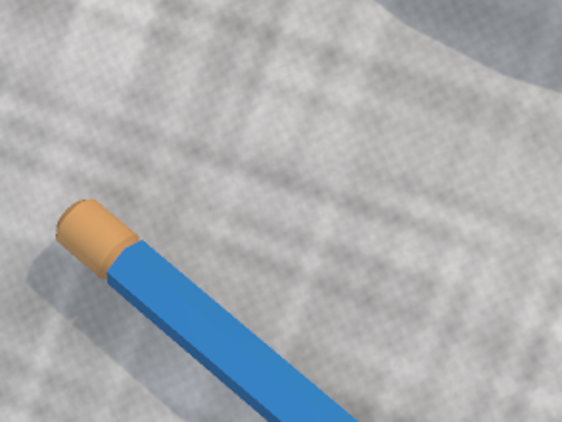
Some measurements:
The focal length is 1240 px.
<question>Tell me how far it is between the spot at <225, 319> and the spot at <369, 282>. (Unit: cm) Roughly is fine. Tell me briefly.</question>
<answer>From the spot at <225, 319> to the spot at <369, 282> it is 2 centimeters.</answer>
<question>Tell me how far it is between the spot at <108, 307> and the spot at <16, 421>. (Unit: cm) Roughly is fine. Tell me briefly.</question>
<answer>From the spot at <108, 307> to the spot at <16, 421> it is 2 centimeters.</answer>
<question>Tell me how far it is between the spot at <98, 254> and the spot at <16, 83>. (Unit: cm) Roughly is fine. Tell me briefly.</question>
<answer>From the spot at <98, 254> to the spot at <16, 83> it is 3 centimeters.</answer>
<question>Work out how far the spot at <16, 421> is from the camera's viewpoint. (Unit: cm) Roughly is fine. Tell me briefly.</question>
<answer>Measured from the camera, the spot at <16, 421> is 16 centimeters away.</answer>
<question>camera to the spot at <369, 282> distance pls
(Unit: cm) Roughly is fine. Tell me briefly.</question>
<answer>The spot at <369, 282> appears at a camera distance of 15 centimeters.</answer>
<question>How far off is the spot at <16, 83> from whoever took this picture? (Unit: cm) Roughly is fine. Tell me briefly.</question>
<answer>The spot at <16, 83> lies at roughly 17 centimeters from the camera.</answer>
